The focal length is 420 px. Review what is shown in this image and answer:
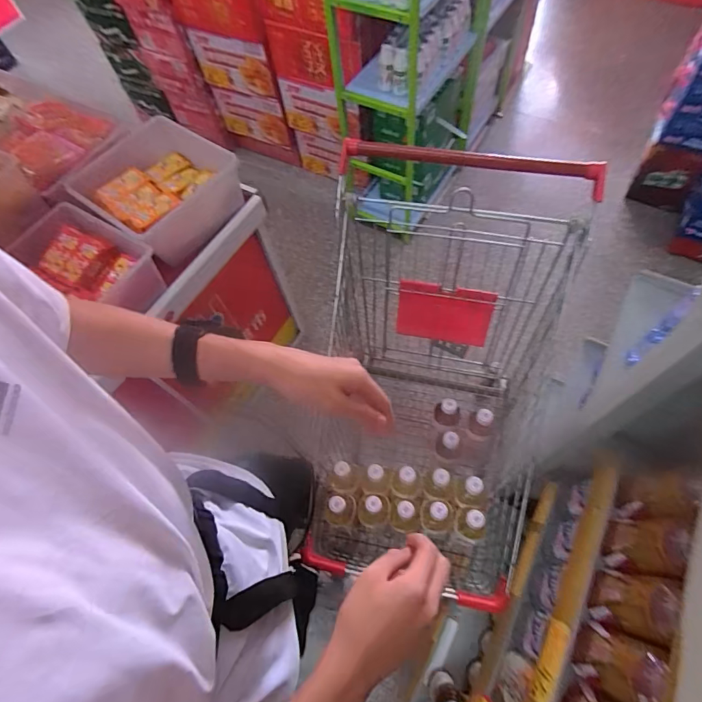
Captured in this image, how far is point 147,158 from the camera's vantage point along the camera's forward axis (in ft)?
3.539

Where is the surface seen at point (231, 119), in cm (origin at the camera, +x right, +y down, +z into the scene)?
(-55.6, -110.1, 201.1)

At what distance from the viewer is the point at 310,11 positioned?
1.403 metres

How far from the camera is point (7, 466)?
0.239 meters

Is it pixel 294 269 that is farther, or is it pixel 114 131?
pixel 294 269

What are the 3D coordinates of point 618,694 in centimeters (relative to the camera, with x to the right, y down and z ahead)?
(28.1, 35.8, 42.3)

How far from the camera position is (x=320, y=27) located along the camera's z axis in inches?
55.77

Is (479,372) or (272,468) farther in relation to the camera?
(479,372)

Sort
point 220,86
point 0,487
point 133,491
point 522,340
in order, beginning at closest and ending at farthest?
point 0,487 < point 133,491 < point 522,340 < point 220,86

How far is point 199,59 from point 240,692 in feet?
6.992

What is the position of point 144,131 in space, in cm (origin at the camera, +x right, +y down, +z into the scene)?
(-49.7, -53.2, 103.9)

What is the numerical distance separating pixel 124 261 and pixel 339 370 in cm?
70.5

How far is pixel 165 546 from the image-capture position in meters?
0.353

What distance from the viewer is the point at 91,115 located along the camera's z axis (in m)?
1.079

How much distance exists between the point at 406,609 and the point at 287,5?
1778 mm

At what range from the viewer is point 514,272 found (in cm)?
86.2

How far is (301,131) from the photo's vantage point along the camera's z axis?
190.1 cm

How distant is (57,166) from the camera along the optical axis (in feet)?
3.353

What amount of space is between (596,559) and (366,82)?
1499mm

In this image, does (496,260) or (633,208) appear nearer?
(496,260)

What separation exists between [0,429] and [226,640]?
0.288 metres

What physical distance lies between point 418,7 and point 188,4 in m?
0.975

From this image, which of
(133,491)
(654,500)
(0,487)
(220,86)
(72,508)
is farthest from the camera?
(220,86)
